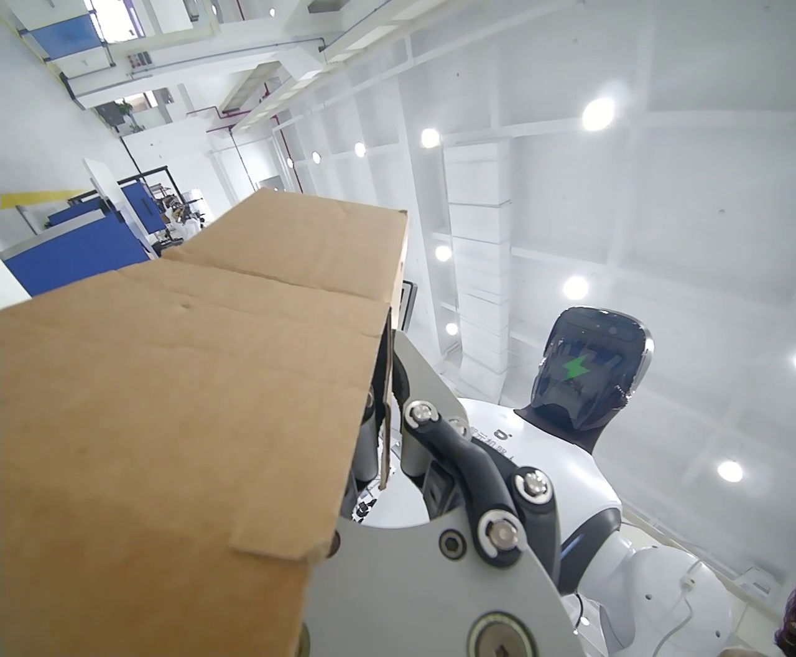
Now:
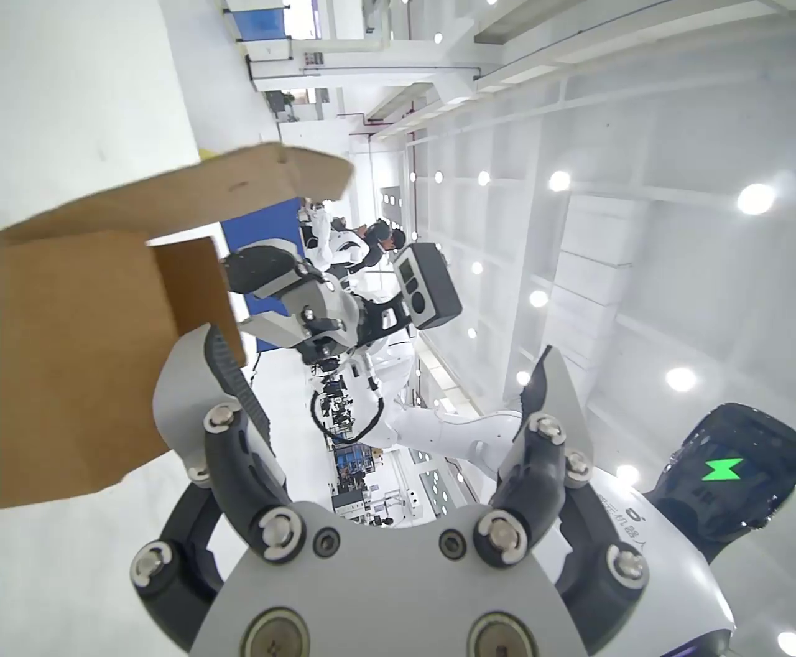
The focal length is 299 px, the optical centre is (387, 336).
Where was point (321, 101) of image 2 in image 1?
[164, 103]
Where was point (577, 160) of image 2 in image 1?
[440, 114]
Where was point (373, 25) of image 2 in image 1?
[197, 12]
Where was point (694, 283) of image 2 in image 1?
[564, 203]
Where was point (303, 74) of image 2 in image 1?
[133, 79]
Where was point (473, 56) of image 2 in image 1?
[313, 27]
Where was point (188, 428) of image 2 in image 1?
moved
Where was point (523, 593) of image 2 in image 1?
on the gripper
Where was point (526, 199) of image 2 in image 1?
[405, 162]
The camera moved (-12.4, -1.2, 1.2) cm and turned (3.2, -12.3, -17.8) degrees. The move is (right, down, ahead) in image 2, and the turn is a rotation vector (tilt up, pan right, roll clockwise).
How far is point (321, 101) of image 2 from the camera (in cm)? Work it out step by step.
In image 1: (164, 103)
Lens distortion: too large to triangulate
Depth ≈ 669.5 cm
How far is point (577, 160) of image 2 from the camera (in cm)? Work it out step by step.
In image 1: (440, 114)
Lens distortion: too large to triangulate
Depth ≈ 457.5 cm
